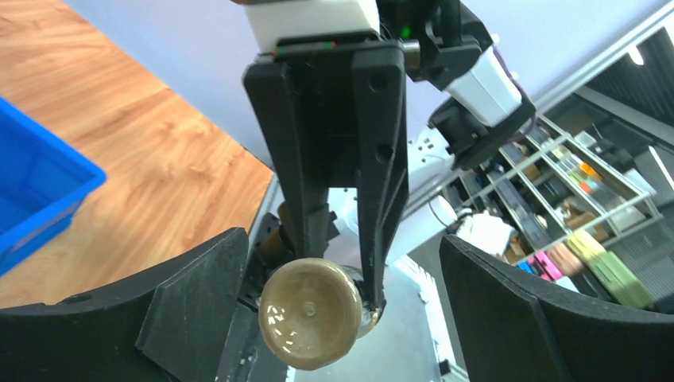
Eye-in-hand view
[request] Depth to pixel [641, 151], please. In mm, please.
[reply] 3969 mm
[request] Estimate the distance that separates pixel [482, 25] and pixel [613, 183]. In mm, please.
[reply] 4620 mm
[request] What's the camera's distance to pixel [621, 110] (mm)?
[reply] 4333 mm
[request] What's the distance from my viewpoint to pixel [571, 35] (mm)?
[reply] 642 mm
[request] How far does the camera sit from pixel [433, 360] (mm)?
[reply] 746 mm
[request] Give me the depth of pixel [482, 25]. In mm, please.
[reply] 256 mm
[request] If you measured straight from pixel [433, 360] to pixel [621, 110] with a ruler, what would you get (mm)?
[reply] 5128 mm
